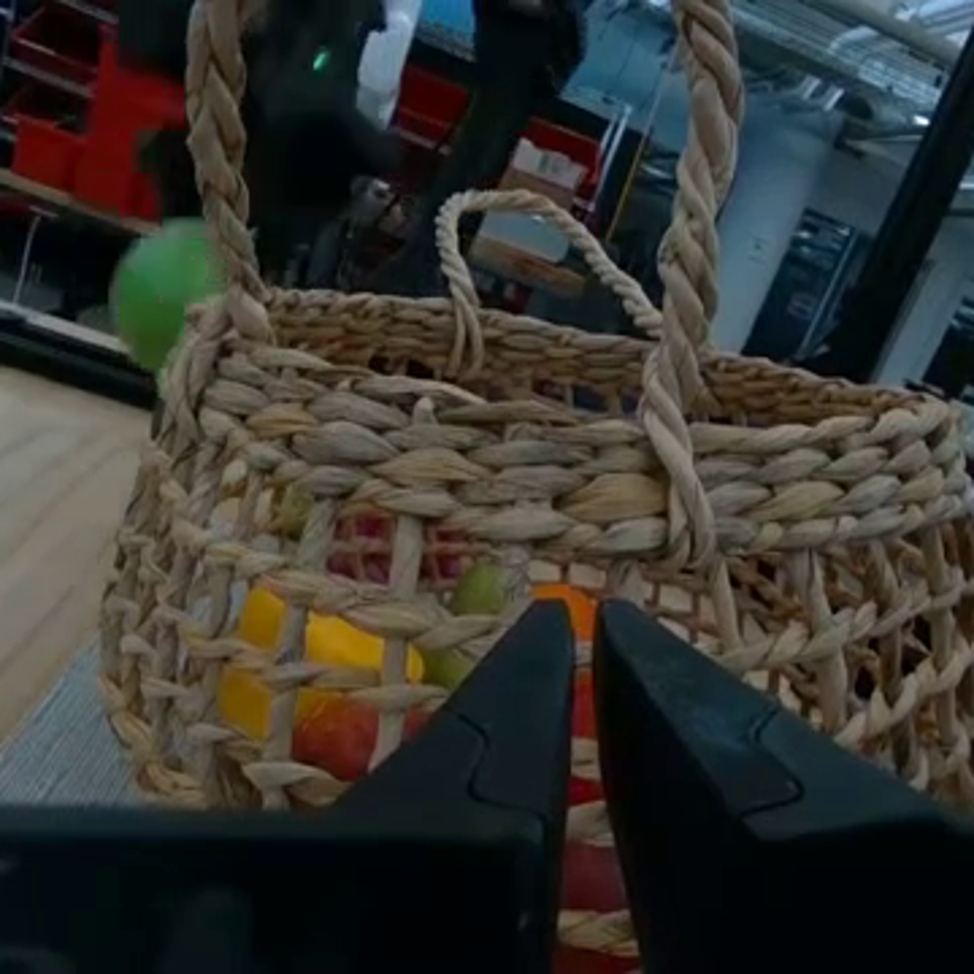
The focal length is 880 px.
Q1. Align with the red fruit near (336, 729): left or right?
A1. left

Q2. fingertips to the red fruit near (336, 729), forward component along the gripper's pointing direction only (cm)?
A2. 5.0 centimetres

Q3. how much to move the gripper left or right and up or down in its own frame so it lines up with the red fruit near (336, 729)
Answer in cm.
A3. left: 4.5 centimetres and down: 4.7 centimetres

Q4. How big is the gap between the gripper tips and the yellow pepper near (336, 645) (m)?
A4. 0.080 metres

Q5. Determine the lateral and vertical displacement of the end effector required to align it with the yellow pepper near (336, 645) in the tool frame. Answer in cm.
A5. left: 4.6 centimetres and down: 3.2 centimetres

